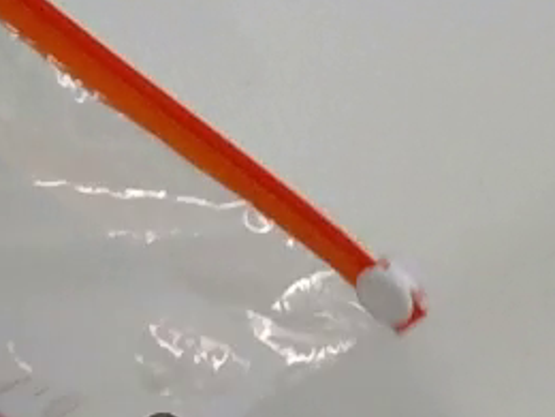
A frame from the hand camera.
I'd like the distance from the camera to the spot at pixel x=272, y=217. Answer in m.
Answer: 0.41
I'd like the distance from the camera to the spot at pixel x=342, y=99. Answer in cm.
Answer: 44
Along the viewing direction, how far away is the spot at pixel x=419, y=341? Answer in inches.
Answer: 16
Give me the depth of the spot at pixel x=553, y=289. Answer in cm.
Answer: 44
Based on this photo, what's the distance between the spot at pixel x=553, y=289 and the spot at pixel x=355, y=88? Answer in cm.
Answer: 13
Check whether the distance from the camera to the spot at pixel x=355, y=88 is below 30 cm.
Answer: No.
